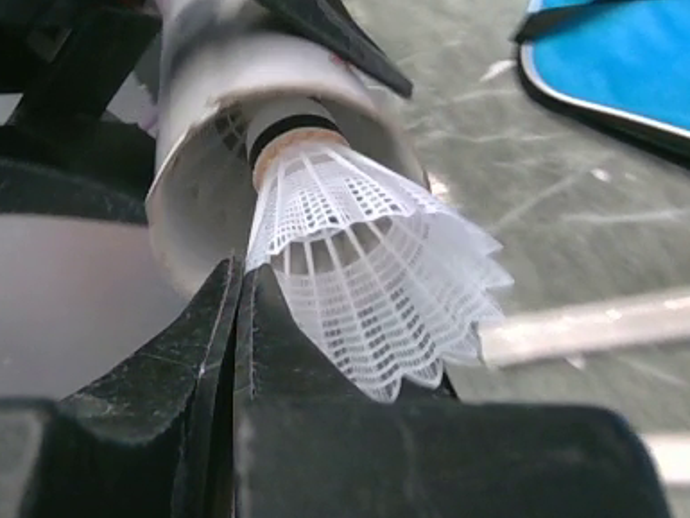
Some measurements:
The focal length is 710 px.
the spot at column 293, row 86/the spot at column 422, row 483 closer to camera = spot at column 422, row 483
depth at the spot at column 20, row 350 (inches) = 23.8
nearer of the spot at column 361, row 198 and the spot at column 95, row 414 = spot at column 95, row 414
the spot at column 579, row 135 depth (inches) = 16.6
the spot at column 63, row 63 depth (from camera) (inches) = 7.6
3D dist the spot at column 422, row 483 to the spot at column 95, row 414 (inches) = 1.8
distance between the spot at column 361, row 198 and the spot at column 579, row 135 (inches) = 12.3
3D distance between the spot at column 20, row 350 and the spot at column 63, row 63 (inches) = 18.8
